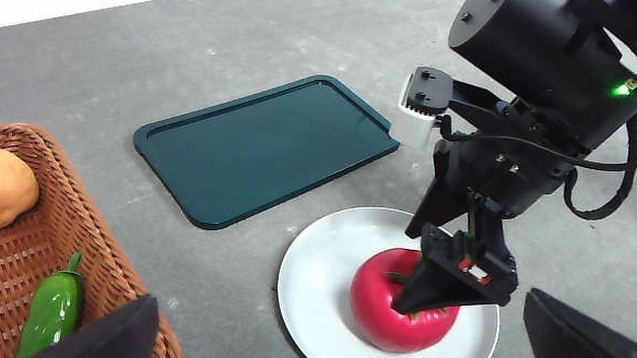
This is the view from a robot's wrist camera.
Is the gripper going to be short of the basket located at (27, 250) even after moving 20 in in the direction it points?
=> no
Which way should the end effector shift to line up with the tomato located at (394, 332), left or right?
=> right
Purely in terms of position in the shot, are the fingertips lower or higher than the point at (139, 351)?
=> higher
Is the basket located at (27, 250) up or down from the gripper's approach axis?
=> down
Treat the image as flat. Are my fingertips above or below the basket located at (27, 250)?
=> below
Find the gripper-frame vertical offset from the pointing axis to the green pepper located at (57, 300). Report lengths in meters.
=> 0.122 m down
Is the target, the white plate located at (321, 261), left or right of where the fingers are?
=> left
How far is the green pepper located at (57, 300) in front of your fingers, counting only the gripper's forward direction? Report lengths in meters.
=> 0.188 m
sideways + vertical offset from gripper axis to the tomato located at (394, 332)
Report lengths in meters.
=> 0.038 m right, then 0.165 m down
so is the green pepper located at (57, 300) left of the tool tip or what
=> yes
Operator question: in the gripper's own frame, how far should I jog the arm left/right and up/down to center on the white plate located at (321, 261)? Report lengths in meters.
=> 0.021 m left, then 0.150 m down
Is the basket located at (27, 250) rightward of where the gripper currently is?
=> no
